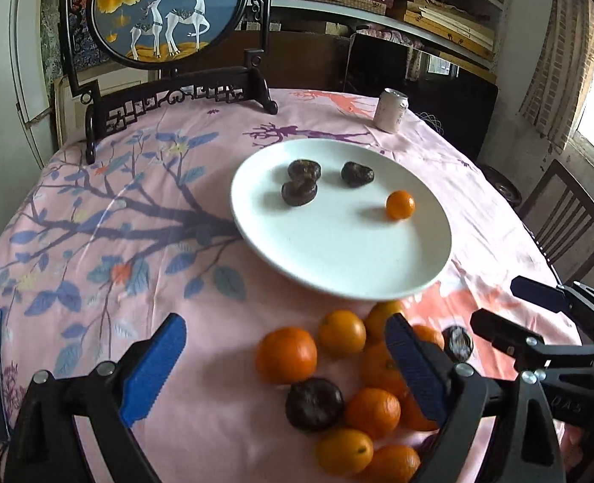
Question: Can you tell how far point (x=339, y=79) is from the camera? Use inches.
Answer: 41.0

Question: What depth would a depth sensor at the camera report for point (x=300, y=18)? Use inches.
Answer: 36.7

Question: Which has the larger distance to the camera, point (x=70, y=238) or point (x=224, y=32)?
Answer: point (x=224, y=32)

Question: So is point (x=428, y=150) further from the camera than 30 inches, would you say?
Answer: Nope.

